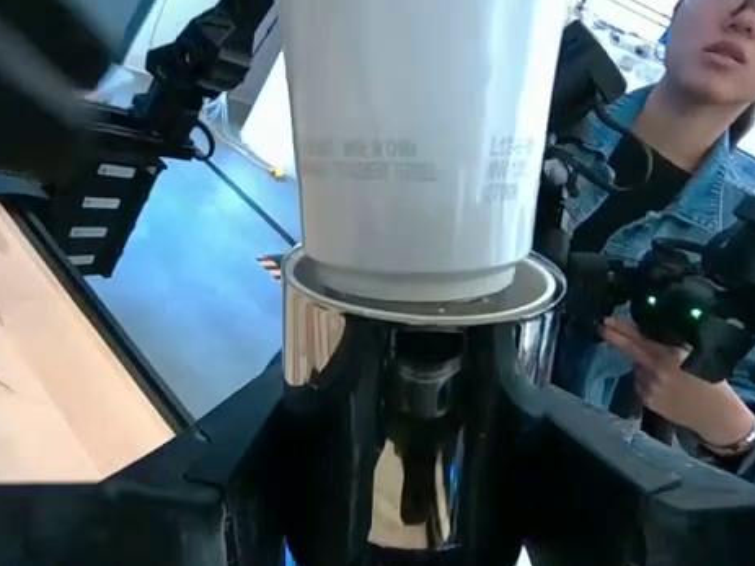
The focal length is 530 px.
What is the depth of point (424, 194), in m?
0.07
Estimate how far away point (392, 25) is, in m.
0.06
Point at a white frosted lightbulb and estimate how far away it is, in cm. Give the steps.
Location: (413, 142)
Edges: (295, 143), (543, 143)
Size in pixels = 543 − 295 = 248 px
Real size ≈ 3.3 cm
Distance from the camera = focal length × real size ÷ size in pixels = 530 × 3.3 ÷ 248 = 7.1 cm
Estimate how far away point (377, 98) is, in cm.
6.4
